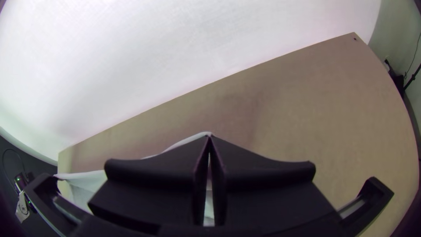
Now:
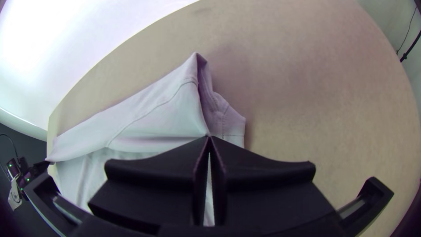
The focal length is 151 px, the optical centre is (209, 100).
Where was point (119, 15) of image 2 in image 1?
[129, 85]
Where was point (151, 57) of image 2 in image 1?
hidden
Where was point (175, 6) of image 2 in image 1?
[195, 80]
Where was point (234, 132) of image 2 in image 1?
out of view
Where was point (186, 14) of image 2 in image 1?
[211, 99]
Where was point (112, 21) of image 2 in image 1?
[121, 90]
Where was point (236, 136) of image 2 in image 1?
out of view
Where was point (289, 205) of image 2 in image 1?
on the gripper
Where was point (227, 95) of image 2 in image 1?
hidden
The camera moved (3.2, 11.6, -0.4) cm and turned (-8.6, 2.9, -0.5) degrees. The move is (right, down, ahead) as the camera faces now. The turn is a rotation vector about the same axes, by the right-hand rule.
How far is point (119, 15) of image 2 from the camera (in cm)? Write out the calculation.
Match in image 1: (129, 85)
Lens distortion: too large to triangulate
Depth by eye ≈ 24.2 cm
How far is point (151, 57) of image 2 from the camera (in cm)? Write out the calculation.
Match in image 1: hidden, so can't triangulate
Depth by eye ≈ 22.1 cm
